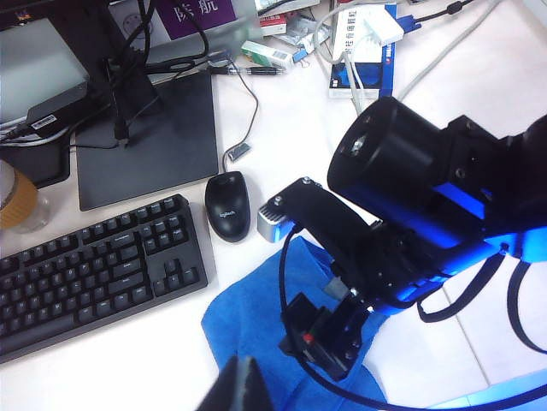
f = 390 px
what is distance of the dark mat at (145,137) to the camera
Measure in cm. 64.1 cm
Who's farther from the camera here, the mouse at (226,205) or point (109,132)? point (109,132)
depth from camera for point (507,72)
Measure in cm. 59.3 cm
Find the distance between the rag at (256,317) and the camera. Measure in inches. 18.2 in
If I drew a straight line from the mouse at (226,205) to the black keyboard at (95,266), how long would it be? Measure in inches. 7.5 in
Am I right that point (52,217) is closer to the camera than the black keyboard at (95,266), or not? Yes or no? no
